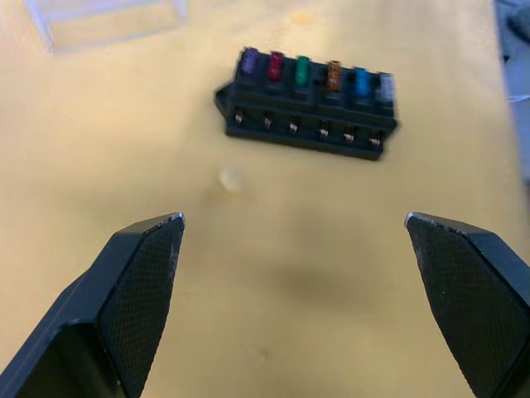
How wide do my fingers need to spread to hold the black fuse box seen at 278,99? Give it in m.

0.049 m

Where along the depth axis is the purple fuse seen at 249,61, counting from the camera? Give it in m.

0.179 m

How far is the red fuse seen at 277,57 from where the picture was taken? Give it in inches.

7.1 in

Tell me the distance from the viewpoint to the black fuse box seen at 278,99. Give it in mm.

172 mm

